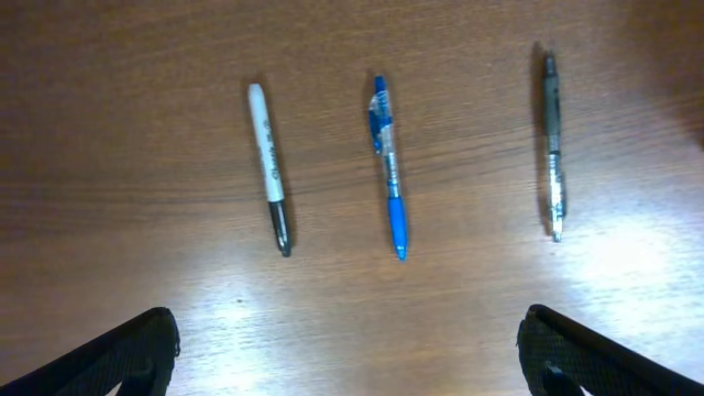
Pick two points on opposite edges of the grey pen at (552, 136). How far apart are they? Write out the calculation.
Actual span ≈ 14.1 cm
Edges: (547, 53), (559, 240)
Span in pixels = √((559 - 547)² + (240 - 53)²) = 187 px
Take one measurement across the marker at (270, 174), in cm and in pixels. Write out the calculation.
Actual span ≈ 13.5 cm
Edges: (253, 84), (286, 255)
Span in pixels = √((286 - 253)² + (255 - 84)²) = 174 px
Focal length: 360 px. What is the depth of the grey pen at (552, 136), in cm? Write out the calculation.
Distance from the camera = focal length · actual span / span in pixels = 360 · 14.1 / 187 = 27.1 cm
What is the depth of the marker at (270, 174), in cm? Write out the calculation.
Distance from the camera = focal length · actual span / span in pixels = 360 · 13.5 / 174 = 27.9 cm
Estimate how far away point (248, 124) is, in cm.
26.6
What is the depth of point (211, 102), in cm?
26.1
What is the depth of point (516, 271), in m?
0.300
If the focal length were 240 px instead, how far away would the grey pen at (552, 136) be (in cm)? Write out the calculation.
Distance from the camera = focal length · actual span / span in pixels = 240 · 14.1 / 187 = 18.1 cm
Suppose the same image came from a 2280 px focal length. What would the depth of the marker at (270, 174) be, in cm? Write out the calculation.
Distance from the camera = focal length · actual span / span in pixels = 2280 · 13.5 / 174 = 176.9 cm
